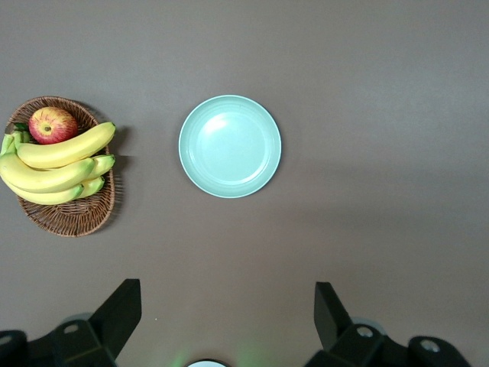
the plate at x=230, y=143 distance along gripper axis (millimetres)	434
